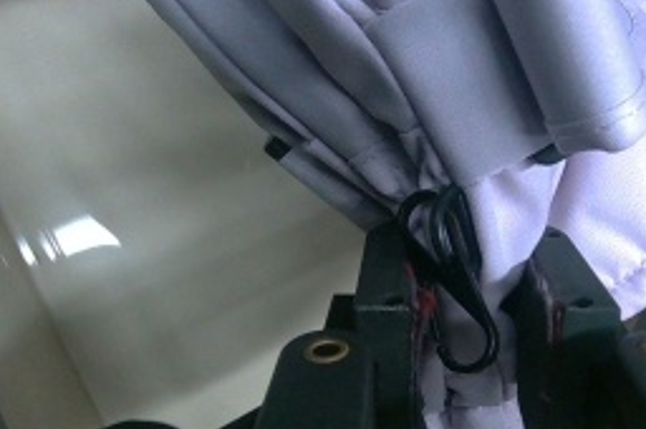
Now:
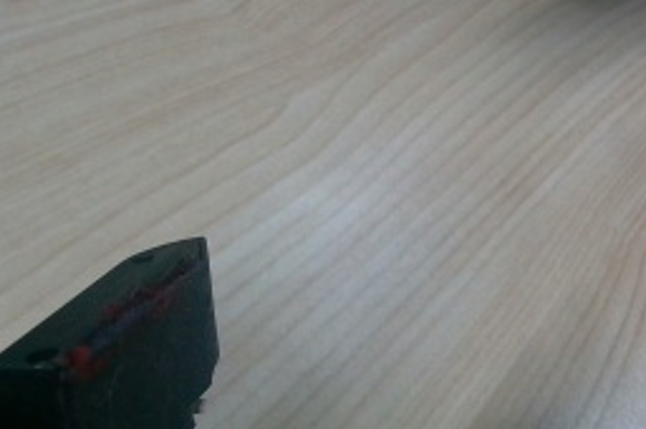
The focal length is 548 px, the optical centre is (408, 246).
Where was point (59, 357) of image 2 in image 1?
on the gripper
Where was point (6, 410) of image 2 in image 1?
on the gripper
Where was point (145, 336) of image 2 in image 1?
on the gripper
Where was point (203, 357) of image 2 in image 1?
on the gripper
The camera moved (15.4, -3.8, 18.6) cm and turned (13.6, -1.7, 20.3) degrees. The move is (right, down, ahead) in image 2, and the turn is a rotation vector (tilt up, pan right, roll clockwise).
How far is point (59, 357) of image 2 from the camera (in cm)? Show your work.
Same point in image 1: it moves with the camera, so can't triangulate
Estimated depth ≈ 5.7 cm
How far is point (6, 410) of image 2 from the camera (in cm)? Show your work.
Same point in image 1: it moves with the camera, so can't triangulate
Estimated depth ≈ 5.7 cm
